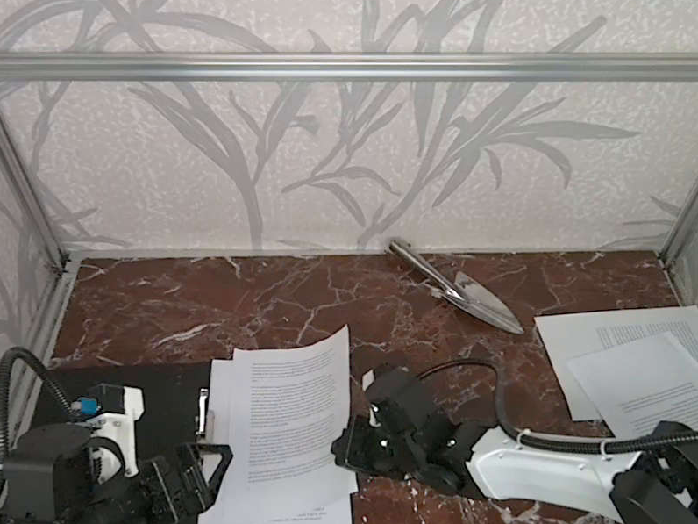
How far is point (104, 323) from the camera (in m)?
1.138
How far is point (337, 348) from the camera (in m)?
1.051
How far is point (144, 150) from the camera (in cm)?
109.9
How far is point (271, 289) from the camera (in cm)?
119.2
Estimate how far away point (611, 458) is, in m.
0.537
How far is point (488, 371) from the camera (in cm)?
107.7
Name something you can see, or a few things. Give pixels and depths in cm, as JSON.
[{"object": "silver metal trowel", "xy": [459, 289], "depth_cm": 117.6}, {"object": "aluminium frame post", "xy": [39, 218], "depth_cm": 117.4}]
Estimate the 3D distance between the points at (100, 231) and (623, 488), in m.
1.039
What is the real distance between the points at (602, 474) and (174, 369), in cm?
74.0
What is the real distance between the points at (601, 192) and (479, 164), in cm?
24.5
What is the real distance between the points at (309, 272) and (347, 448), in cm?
48.6
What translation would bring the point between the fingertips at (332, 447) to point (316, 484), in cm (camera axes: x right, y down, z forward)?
-2.3, 5.9, 2.7
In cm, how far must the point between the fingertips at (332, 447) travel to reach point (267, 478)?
11.1
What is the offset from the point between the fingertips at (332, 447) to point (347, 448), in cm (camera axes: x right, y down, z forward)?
1.9, -2.1, -10.7
